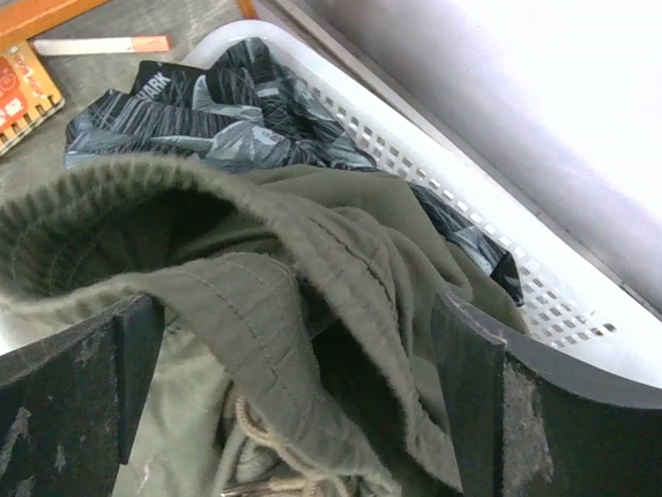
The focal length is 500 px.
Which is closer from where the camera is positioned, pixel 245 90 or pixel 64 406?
pixel 64 406

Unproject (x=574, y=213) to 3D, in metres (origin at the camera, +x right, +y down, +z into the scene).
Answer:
(0.180, -0.026, 0.374)

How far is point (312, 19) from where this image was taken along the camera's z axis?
0.437 m

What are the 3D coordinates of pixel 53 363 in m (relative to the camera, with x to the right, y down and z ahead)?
(-0.049, 0.020, 0.088)

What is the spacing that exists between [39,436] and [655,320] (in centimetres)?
28.6

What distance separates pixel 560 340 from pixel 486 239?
0.100 metres

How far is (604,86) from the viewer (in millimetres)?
254

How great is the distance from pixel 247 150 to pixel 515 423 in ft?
0.710

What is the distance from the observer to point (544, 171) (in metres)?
0.361

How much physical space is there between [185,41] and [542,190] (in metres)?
0.307

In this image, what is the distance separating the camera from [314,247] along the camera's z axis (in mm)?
157

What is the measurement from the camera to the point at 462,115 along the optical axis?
38.5 centimetres

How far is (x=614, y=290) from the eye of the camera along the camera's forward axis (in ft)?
0.890

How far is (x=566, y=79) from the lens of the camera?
271 millimetres

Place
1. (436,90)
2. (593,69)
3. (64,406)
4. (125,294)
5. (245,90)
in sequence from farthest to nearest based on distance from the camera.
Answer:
(436,90)
(245,90)
(593,69)
(125,294)
(64,406)

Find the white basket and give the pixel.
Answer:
(558, 265)

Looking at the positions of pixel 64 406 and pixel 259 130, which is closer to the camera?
pixel 64 406

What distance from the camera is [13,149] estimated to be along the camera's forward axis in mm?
406
